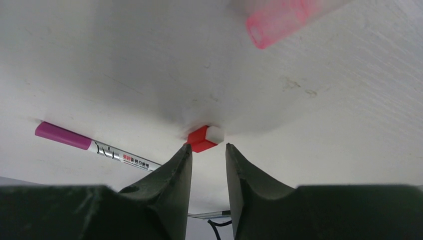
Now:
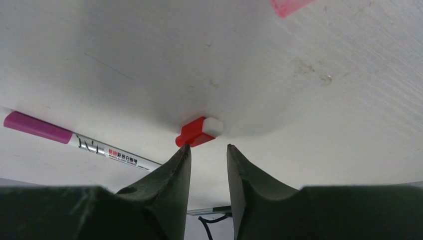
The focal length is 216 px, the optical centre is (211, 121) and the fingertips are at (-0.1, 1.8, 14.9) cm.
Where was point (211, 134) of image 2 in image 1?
[213, 141]
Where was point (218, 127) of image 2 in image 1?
[219, 134]
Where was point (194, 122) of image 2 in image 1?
[198, 130]
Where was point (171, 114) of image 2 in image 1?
[178, 122]
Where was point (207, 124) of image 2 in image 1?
[210, 132]
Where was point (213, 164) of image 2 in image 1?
[216, 168]
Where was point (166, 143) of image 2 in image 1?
[174, 149]
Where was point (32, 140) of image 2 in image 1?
[56, 146]
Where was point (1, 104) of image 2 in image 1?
[33, 116]
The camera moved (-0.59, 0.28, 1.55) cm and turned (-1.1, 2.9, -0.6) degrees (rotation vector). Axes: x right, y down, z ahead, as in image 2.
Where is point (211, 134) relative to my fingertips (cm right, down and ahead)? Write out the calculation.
In image 1: (213, 141)
Lens distortion: small
Corrected for the turn = (213, 141) rotated by (1.1, -2.9, 0.6) degrees = (202, 137)
Shift in x = 202 - 211 = -9 px, too small to triangulate
Depth ≈ 13.2 cm
Right of the camera = (x - centre x) × depth / focal length = (211 - 211) × 13.2 / 216 = 0.0 cm
Down from the camera = (y - centre y) × depth / focal length = (134 - 121) × 13.2 / 216 = 0.8 cm
Offset = (right, down, depth) - fingertips = (0.0, 0.8, 13.2) - (-0.1, 1.8, 14.9) = (0.1, -1.0, -1.7) cm
Between the fingers? no
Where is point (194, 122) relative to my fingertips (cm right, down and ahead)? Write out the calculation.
In image 1: (198, 130)
Lens distortion: small
Corrected for the turn = (198, 130) rotated by (1.1, -2.9, 0.6) degrees = (187, 126)
Shift in x = 187 - 194 = -7 px, too small to triangulate
Depth ≈ 14.0 cm
Right of the camera = (x - centre x) × depth / focal length = (194 - 211) × 14.0 / 216 = -1.1 cm
Down from the camera = (y - centre y) × depth / focal length = (122 - 121) × 14.0 / 216 = 0.1 cm
Offset = (right, down, depth) - fingertips = (-1.1, 0.1, 14.0) - (-0.1, 1.8, 14.9) = (-1.0, -1.7, -0.9) cm
Between the fingers? no
